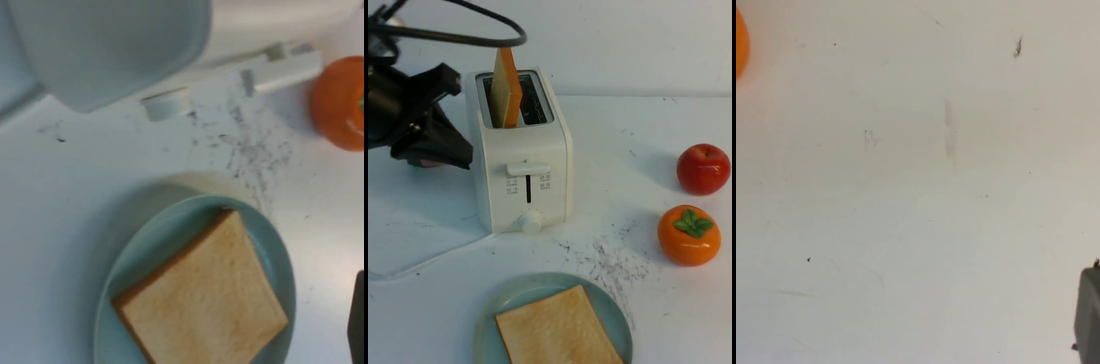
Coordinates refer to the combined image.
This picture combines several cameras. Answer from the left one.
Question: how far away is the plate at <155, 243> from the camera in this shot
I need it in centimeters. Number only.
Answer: 32.5

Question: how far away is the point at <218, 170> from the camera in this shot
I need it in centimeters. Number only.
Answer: 38.9

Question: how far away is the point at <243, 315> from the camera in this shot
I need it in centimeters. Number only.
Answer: 34.2

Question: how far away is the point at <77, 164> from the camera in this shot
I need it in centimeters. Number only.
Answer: 28.8

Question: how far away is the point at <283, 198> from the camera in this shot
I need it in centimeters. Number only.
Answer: 44.2

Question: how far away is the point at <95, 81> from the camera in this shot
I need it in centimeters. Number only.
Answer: 22.4

